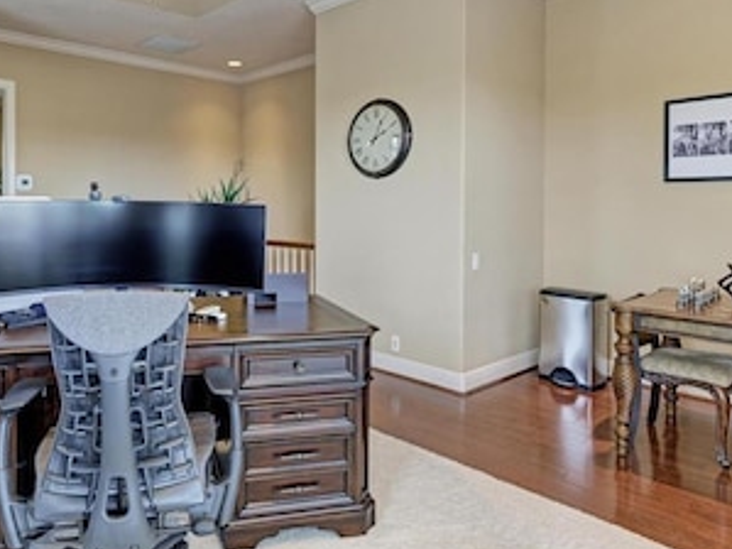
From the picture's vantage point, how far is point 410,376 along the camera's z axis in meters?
4.88

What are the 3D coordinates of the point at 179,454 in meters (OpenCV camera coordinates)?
(-0.59, 0.54, 1.79)

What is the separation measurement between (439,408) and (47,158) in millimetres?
4839

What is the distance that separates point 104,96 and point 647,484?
6.21 metres

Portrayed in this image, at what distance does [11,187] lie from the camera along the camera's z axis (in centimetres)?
554

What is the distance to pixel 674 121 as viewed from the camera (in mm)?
4569

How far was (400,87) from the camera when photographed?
15.2 ft

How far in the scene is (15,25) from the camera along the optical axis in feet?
16.9

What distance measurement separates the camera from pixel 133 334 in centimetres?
159

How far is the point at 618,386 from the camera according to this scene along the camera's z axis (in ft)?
11.9

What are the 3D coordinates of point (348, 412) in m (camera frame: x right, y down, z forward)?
(-0.10, 0.56, 2.53)

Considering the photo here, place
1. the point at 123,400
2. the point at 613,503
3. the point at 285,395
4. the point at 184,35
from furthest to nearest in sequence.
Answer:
the point at 184,35 → the point at 613,503 → the point at 285,395 → the point at 123,400

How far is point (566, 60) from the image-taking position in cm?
504

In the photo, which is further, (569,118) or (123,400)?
(569,118)

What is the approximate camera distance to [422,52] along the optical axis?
176 inches

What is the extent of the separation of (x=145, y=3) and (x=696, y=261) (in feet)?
16.3

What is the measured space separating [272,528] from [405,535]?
1.86ft

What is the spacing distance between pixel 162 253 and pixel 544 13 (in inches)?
162

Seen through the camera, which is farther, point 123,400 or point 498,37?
point 498,37

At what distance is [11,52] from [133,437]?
563 centimetres

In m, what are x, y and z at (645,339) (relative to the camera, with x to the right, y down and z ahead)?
(1.57, 0.34, 3.74)

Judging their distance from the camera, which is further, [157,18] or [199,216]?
[157,18]

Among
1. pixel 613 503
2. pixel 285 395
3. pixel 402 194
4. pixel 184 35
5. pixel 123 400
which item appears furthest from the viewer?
pixel 184 35
